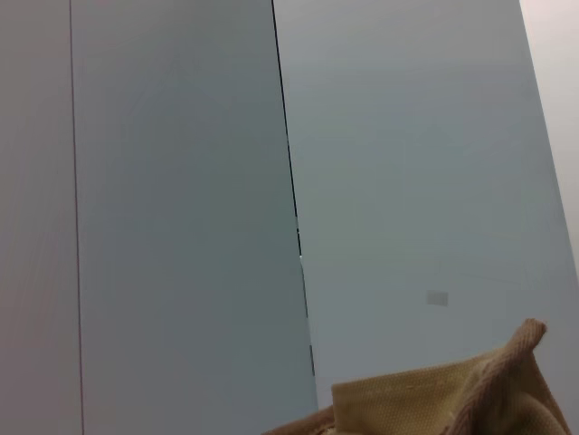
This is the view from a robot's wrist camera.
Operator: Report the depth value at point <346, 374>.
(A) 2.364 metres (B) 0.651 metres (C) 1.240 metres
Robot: (B)
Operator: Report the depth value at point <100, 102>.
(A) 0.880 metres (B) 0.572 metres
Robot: (B)
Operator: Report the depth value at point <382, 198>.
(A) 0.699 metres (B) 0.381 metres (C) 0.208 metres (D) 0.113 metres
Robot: (A)
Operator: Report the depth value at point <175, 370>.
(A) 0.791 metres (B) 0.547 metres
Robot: (B)
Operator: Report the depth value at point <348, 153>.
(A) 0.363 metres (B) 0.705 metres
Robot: (B)
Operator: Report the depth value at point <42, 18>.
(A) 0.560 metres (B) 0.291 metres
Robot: (A)
